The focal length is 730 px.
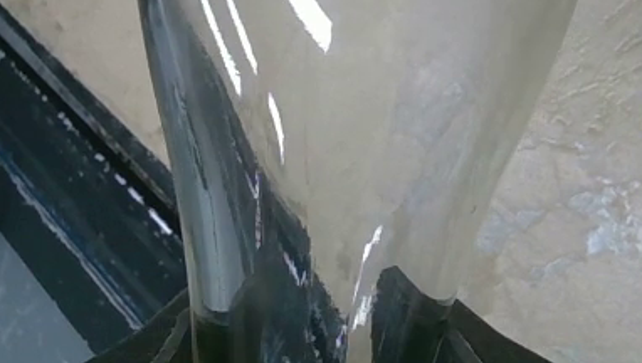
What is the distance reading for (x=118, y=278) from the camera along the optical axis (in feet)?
1.39

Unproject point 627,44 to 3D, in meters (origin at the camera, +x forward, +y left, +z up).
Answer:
(0.232, -0.100, 0.045)

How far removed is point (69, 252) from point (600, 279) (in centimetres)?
31.3

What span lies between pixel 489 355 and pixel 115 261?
0.35 metres

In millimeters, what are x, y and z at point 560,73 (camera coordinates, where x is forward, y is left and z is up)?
(248, -83, 38)

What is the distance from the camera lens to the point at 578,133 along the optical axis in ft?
0.82

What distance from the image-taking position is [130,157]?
0.40 meters

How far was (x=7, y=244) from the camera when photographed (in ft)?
1.60

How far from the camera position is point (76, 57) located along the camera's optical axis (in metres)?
0.42

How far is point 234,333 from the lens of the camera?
113 millimetres

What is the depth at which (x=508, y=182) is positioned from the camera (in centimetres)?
26.8

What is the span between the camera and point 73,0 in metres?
0.41

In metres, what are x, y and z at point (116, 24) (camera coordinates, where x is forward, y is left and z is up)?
(0.388, 0.110, 0.085)

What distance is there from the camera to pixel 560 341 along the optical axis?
0.27m
